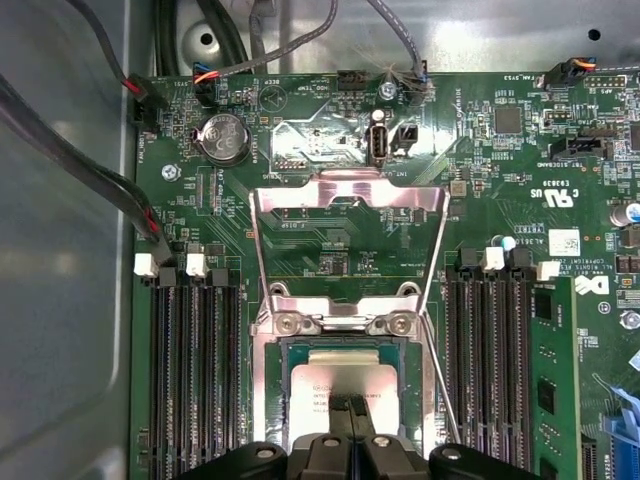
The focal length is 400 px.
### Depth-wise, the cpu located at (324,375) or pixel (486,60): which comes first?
The cpu located at (324,375).

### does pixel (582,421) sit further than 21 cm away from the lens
No.

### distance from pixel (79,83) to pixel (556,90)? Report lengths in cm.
About 19.1 cm.

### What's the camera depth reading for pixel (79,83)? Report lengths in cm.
About 13.8 cm.

